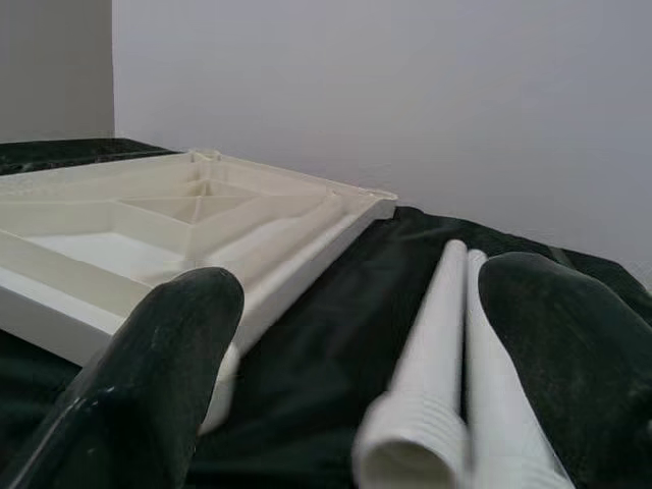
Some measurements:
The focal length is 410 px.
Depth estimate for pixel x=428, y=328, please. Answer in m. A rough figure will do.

Approximately 0.27m.

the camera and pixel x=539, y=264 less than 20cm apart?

yes

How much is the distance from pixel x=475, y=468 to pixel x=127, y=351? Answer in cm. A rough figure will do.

Around 15cm, point to point.

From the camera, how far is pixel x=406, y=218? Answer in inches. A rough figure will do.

Depth: 25in.

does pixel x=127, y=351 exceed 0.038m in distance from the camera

yes

